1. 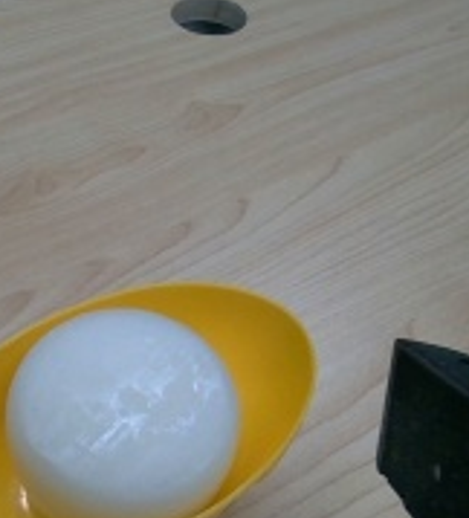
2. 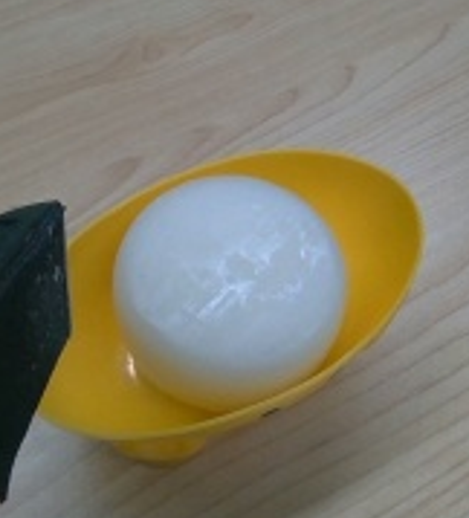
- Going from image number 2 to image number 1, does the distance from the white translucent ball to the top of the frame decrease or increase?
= increase
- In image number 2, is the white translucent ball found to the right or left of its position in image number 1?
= right
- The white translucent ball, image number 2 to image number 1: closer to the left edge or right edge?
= left edge
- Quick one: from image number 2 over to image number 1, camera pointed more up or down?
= up
